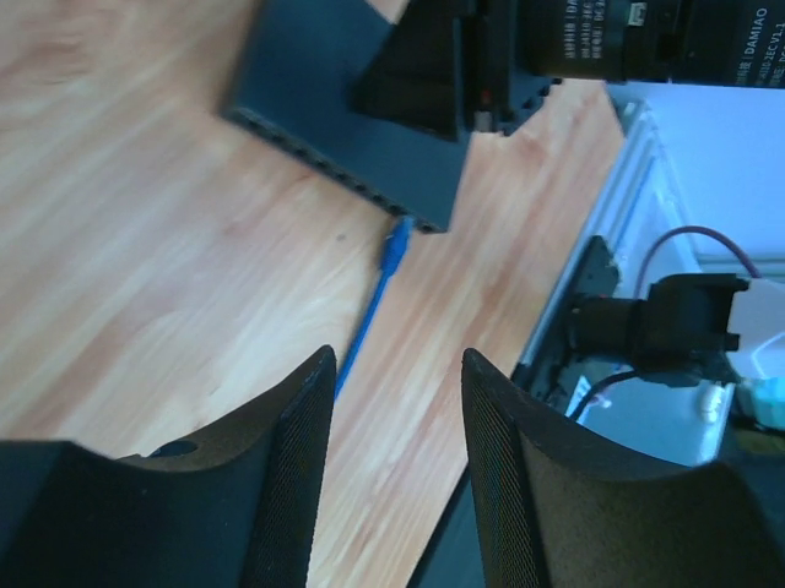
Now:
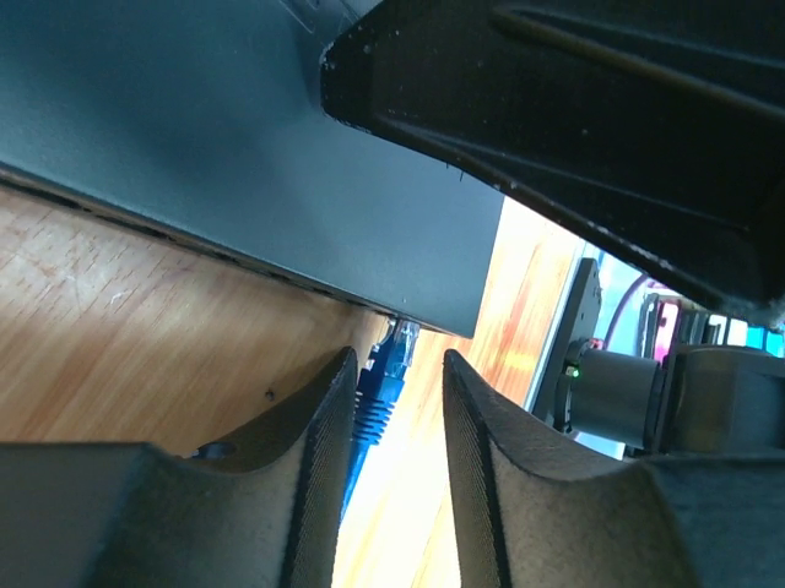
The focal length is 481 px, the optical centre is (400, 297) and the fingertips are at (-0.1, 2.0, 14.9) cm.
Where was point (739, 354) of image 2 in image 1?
[681, 278]
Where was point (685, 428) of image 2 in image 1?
[648, 332]
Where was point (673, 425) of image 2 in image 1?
[642, 333]
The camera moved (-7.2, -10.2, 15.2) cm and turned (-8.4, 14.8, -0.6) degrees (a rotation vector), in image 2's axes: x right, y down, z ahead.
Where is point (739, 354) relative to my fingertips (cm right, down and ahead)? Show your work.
Match in image 1: (681, 278)
Lens distortion: small
Without the rotation = (681, 278) rotated by (8.4, -14.8, 0.6) degrees = (537, 214)
Parallax in x = 537 - 739 = -202 px
Pixels from centre = 537 - 400 = 137 px
Depth = (focal length · move right - pixels from centre · move ahead) / parallax = (481 · (-7.2) - 137 · 15.2) / (-202) = (-3463.2 - 2082.4) / (-202) = -5545.6 / (-202) = 27.5 cm
Right of the camera ≈ 19.7 cm
Down from the camera ≈ 3.3 cm
From the fingertips = (right, down, depth) - fingertips = (19.7, 3.3, 27.5) - (-0.1, 2.0, 14.9) = (19.8, 1.3, 12.6) cm
Is that point where the fingertips would close? no
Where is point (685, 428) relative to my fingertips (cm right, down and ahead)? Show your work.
Match in image 1: (648, 332)
Lens distortion: small
Without the rotation = (648, 332) rotated by (8.4, -14.8, 0.6) degrees = (506, 263)
Parallax in x = 506 - 685 = -179 px
Pixels from centre = 506 - 400 = 106 px
Depth = (focal length · move right - pixels from centre · move ahead) / parallax = (481 · (-7.2) - 106 · 15.2) / (-179) = (-3463.2 - 1611.2) / (-179) = -5074.4 / (-179) = 28.3 cm
Right of the camera ≈ 17.0 cm
Down from the camera ≈ 7.8 cm
From the fingertips = (right, down, depth) - fingertips = (17.0, 7.8, 28.3) - (-0.1, 2.0, 14.9) = (17.1, 5.8, 13.4) cm
Is that point where the fingertips would close? no
